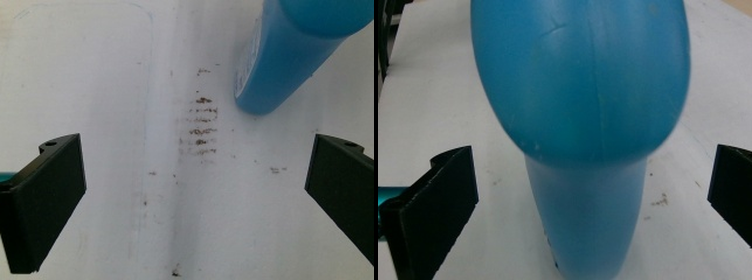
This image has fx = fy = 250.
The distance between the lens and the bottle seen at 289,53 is 147mm.
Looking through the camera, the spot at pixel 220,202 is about 262mm away.
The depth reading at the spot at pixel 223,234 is 257mm.
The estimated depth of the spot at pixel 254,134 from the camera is 269mm.
